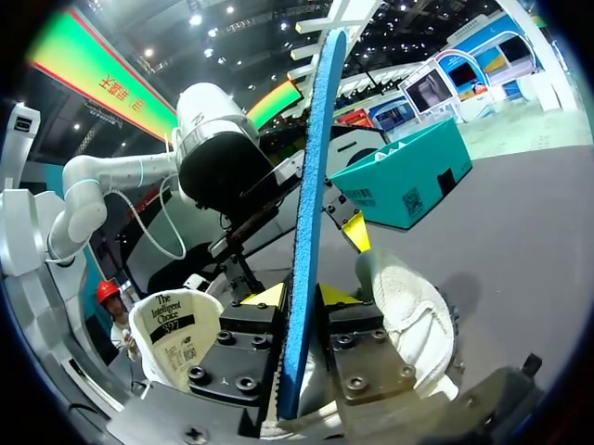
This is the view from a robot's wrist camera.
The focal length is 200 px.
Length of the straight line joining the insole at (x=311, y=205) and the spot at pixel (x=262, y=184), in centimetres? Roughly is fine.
10

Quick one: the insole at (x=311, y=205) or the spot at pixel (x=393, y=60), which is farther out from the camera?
spot at pixel (x=393, y=60)

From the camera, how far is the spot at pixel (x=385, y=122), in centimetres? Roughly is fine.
614

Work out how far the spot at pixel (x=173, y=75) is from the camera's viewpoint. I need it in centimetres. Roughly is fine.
361

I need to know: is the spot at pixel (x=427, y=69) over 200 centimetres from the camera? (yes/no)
Yes

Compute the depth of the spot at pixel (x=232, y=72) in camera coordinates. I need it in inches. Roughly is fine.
186

